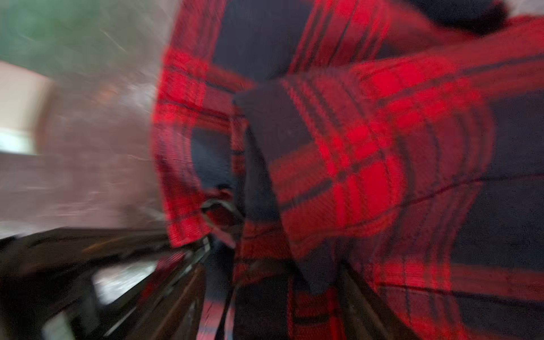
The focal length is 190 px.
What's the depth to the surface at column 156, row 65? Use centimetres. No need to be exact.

14

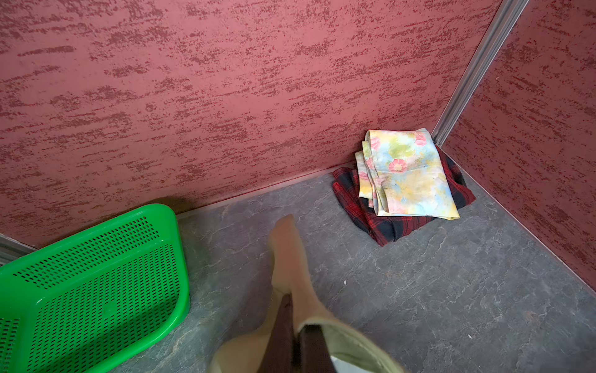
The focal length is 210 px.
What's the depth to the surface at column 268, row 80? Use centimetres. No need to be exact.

40

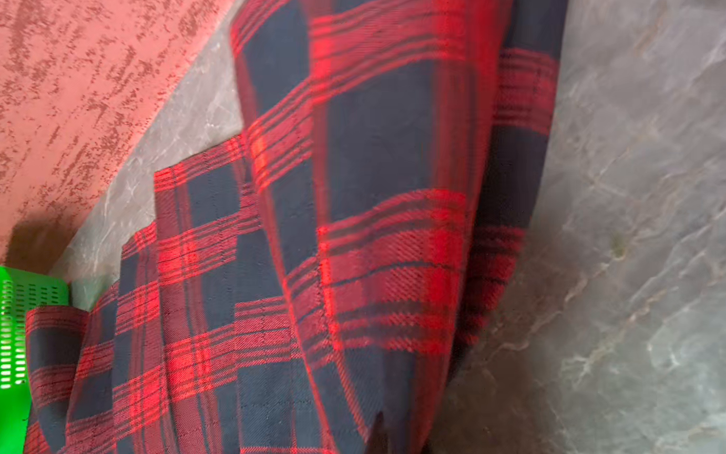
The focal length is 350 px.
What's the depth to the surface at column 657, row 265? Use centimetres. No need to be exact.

13

